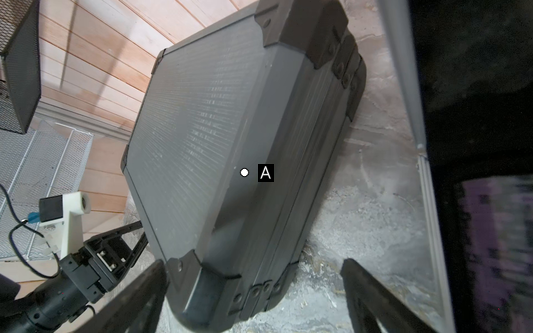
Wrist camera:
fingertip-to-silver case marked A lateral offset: 0.3 inches left
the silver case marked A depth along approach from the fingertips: 1.1 inches
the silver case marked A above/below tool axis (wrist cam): 1.5 inches up
